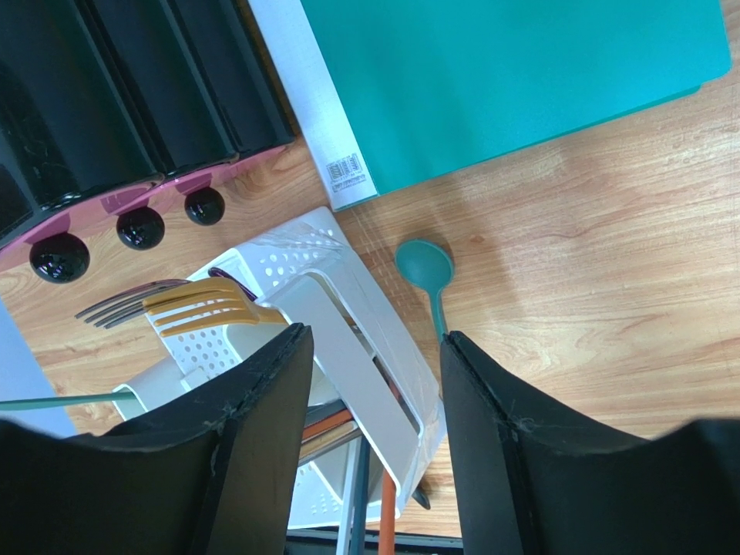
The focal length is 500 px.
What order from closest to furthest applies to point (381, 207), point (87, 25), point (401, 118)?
point (87, 25) → point (401, 118) → point (381, 207)

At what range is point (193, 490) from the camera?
60mm

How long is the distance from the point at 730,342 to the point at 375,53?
10.56 inches

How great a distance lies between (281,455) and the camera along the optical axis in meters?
0.111

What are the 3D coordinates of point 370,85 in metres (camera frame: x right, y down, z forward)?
(0.000, -0.119, 0.308)

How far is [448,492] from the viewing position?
0.430 meters

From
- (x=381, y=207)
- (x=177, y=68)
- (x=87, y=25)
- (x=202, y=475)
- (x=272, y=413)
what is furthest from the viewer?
(x=381, y=207)

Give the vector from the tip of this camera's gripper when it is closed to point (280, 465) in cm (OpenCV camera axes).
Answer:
(-2.1, 2.5, -4.0)

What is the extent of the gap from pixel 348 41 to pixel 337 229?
0.128 meters

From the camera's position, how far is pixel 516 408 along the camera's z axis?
0.276 ft

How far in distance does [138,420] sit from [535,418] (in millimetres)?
63

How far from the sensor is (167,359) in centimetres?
38.2

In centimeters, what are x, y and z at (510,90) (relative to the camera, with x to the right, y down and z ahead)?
(7.7, -10.3, 27.1)

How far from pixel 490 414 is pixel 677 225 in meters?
0.247

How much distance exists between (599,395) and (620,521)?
1.048 feet

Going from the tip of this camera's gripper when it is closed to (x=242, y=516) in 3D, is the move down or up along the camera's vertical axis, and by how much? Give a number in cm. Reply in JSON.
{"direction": "down", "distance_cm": 2.2}

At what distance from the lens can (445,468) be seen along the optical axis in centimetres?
42.0

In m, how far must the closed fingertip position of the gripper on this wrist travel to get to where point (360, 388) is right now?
0.119

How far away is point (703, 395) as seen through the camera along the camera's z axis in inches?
11.75

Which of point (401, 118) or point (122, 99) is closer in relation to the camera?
point (122, 99)

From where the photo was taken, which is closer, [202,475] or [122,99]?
[202,475]

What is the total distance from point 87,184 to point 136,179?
22mm

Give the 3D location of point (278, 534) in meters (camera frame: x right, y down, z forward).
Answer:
(-0.020, 0.057, 0.110)

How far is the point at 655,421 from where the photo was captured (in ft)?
1.045

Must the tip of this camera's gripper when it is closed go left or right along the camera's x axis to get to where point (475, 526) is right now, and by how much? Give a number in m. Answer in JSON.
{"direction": "right", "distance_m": 0.019}

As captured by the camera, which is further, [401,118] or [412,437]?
[401,118]

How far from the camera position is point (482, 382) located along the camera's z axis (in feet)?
0.319
